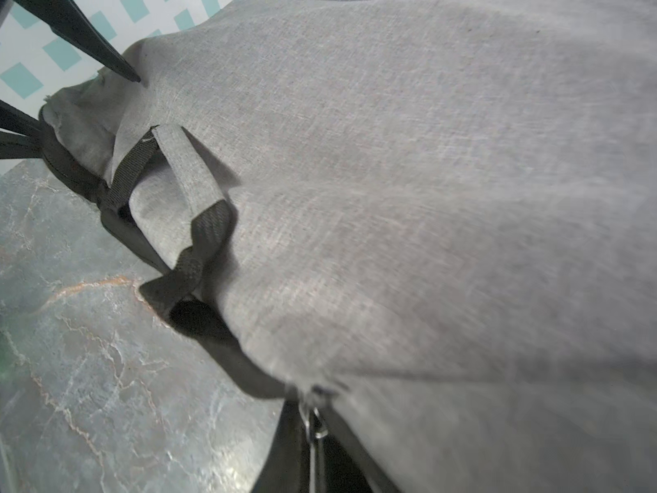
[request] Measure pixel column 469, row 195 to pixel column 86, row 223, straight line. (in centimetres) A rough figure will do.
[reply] 31 cm
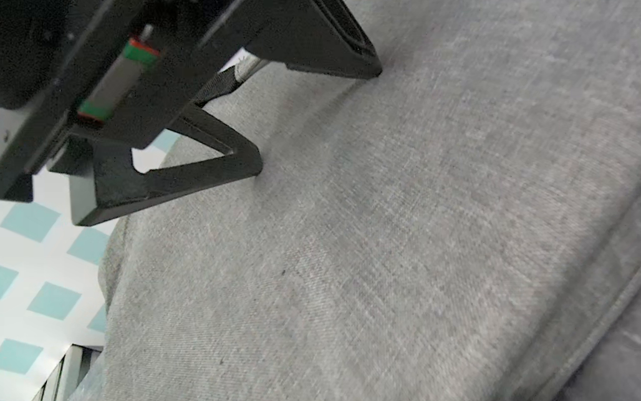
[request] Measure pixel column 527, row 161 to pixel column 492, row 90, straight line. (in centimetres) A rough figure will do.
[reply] 3 cm
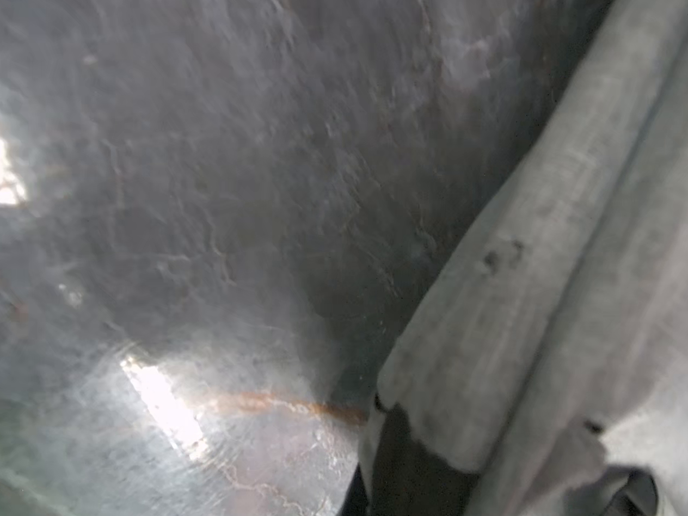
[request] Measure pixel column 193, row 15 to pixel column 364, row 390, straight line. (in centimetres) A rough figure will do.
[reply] 11 cm
